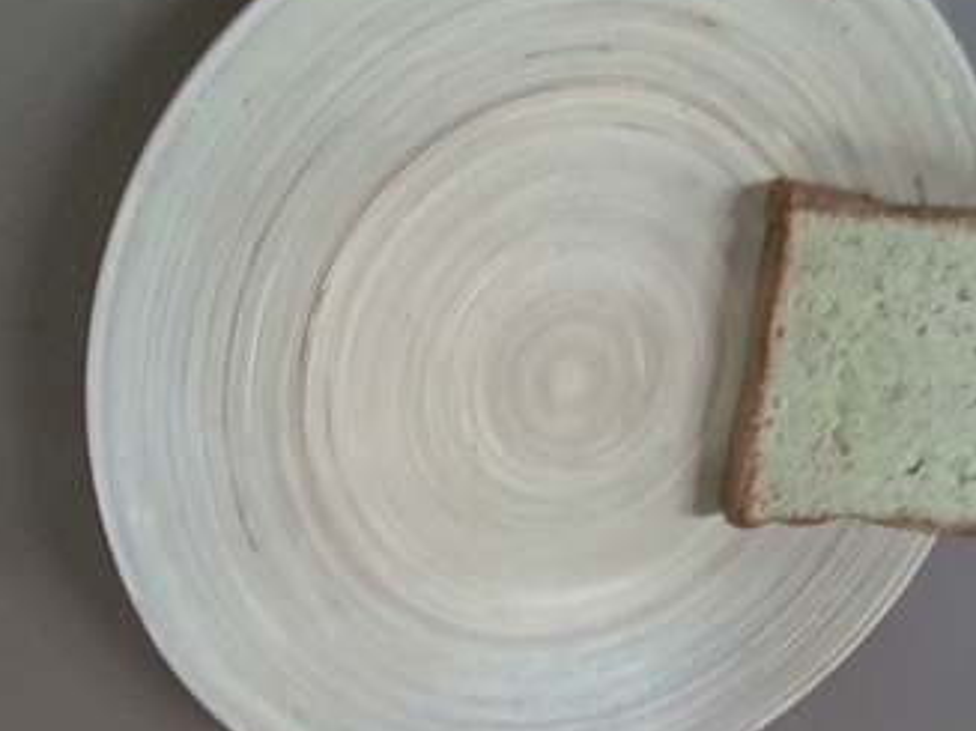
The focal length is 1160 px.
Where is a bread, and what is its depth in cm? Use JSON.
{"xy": [950, 362], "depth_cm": 38.5}
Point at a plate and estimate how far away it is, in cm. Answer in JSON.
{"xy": [425, 281], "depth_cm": 34.3}
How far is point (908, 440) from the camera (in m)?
0.40
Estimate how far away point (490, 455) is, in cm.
37.9
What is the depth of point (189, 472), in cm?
31.9
